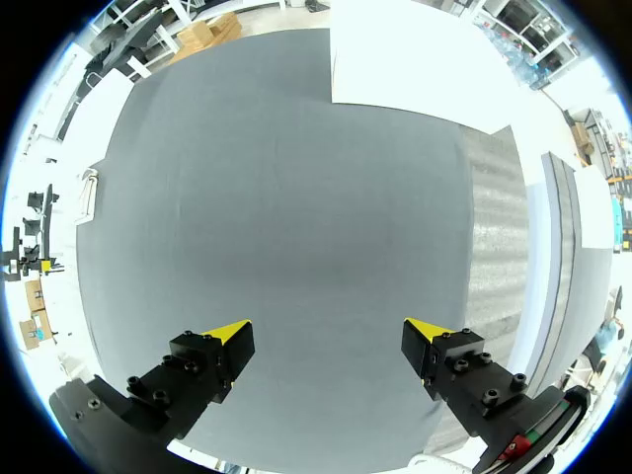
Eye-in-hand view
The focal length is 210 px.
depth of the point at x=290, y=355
The camera is 32.3 cm from the point at x=290, y=355.
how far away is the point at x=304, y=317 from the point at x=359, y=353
Straight line: 11.6 cm.
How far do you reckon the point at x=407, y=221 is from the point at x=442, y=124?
About 22.9 cm, straight-line.
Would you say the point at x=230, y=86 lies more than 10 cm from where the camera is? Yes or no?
Yes.
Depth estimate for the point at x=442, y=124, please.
32.4 cm from the camera.
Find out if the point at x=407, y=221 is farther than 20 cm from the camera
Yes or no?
Yes.
